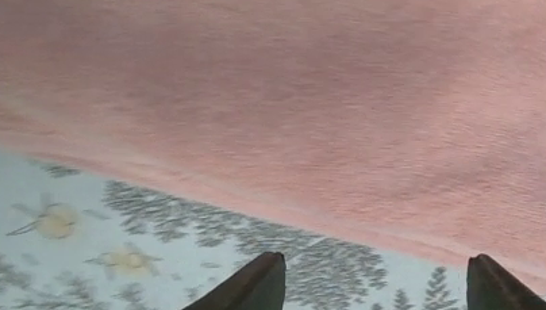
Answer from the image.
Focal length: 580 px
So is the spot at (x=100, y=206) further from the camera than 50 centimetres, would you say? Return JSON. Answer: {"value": false}
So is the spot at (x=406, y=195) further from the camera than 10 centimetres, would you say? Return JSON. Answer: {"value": true}
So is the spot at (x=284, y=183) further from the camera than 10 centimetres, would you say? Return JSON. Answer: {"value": true}
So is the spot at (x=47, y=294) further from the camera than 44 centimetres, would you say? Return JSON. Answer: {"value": false}
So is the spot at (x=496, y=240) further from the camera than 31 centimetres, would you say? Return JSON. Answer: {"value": false}
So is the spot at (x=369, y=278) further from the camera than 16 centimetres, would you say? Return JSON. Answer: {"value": true}
